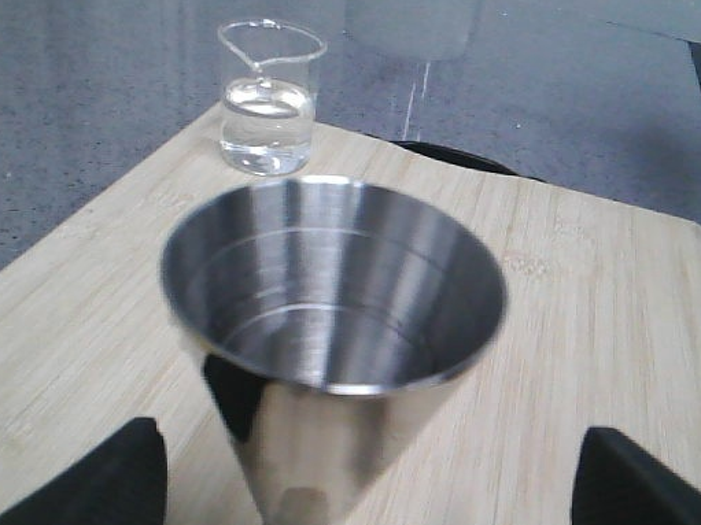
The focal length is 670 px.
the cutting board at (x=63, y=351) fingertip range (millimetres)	151
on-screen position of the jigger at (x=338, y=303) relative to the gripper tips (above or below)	above
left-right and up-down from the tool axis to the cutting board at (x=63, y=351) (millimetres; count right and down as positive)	[-102, 31]
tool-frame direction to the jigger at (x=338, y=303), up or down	up
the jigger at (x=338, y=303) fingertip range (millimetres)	29
